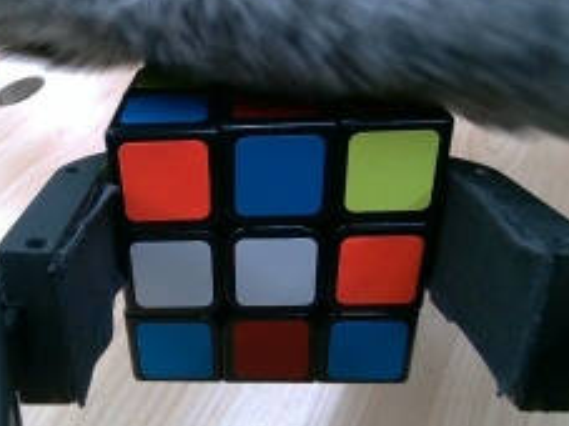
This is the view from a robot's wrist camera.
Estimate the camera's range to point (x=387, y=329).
Approximately 10.7 cm
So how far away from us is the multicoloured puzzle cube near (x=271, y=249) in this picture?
Approximately 9.8 cm
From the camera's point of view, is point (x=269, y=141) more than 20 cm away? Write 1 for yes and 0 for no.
0
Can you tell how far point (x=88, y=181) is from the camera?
Approximately 9.0 cm
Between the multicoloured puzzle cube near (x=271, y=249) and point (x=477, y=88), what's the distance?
Approximately 4.5 cm
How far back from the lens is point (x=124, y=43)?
Approximately 10.1 cm
